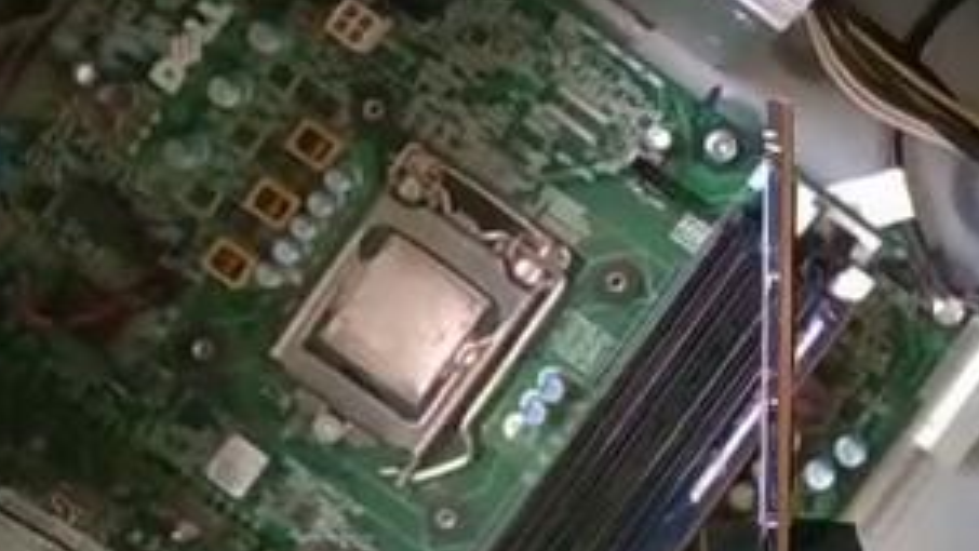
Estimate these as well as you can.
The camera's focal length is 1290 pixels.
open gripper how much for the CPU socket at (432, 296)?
0.049 m

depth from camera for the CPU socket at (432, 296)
0.321 m

